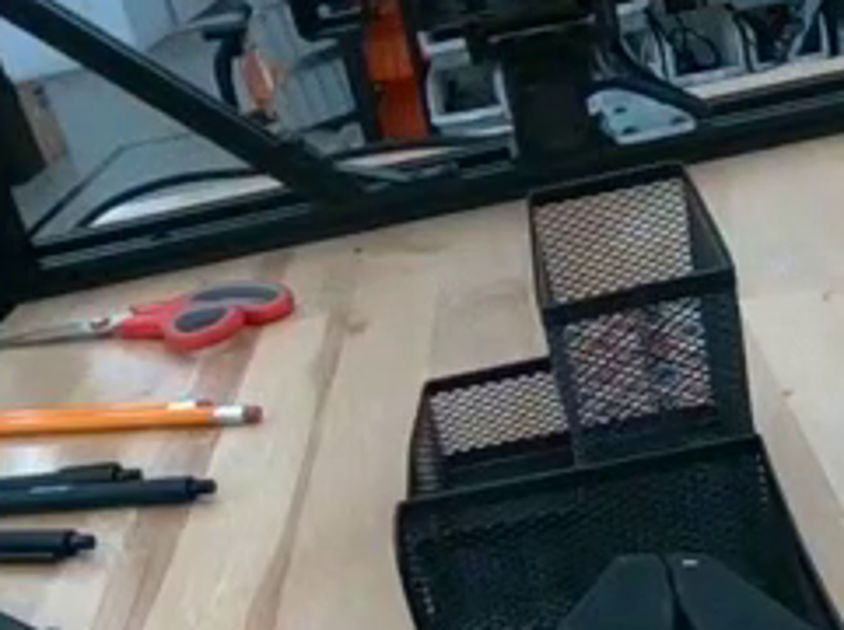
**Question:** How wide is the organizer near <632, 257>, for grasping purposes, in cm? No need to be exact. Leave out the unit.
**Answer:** 5

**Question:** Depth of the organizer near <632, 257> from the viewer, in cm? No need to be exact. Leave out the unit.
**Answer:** 33

